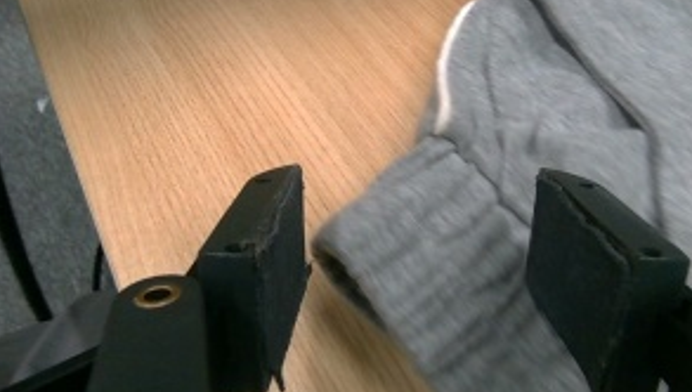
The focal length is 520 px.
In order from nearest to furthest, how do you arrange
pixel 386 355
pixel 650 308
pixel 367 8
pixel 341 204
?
pixel 650 308 < pixel 386 355 < pixel 341 204 < pixel 367 8

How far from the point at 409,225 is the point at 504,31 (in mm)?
70

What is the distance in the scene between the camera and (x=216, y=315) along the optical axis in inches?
2.82

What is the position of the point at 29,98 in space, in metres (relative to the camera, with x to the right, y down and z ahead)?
(-0.607, -0.189, 1.018)

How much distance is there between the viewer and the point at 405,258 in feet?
0.378

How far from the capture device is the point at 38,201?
2.920ft

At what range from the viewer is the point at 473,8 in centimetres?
15.2

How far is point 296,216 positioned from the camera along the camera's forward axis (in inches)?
3.66

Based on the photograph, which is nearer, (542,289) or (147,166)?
(542,289)

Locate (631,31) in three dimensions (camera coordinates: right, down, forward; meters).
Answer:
(0.085, -0.049, 0.146)

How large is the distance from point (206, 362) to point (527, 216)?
0.069 metres

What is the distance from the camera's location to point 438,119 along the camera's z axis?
5.34 inches

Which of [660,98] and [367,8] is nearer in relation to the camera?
[660,98]

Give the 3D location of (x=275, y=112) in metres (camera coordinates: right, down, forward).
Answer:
(-0.020, -0.024, 0.150)

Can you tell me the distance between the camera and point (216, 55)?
6.46 inches

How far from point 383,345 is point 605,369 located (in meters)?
0.050

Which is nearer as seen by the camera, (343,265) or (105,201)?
(343,265)

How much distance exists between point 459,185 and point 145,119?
3.70 inches

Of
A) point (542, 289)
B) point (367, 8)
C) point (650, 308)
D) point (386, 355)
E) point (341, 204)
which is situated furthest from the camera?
point (367, 8)

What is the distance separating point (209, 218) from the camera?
0.133 m

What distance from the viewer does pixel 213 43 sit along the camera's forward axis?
0.167m

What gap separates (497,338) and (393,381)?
1.09 inches

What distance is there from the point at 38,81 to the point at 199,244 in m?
1.099
